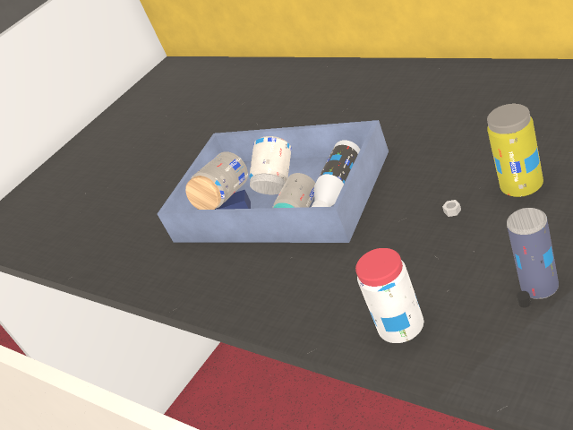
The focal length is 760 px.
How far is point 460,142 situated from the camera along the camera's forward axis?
1428mm

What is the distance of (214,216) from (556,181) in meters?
0.604

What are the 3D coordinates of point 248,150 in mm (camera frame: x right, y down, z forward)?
(-81, -136, 1614)

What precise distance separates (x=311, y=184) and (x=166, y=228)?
0.298m

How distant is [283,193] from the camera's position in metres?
1.388

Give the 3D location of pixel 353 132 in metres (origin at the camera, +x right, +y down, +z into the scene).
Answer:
(0.130, -0.161, 1.475)

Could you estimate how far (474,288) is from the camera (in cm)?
113.6

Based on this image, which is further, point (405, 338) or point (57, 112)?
point (57, 112)

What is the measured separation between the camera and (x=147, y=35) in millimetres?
2191

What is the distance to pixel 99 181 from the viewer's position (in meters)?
1.800

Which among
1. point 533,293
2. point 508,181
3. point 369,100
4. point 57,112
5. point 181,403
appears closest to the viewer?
point 533,293

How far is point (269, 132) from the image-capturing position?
1.555 meters

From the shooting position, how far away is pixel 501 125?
117.5 cm

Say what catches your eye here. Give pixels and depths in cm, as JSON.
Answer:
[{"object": "bottle", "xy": [335, 173], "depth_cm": 139.5}, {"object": "jar", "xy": [515, 150], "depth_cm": 119.0}, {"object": "nut", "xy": [451, 208], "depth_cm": 129.3}]

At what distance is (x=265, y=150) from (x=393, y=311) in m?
0.497

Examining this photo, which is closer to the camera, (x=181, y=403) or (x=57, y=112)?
(x=57, y=112)

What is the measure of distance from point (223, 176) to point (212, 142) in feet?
0.581

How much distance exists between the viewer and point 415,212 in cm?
131.7
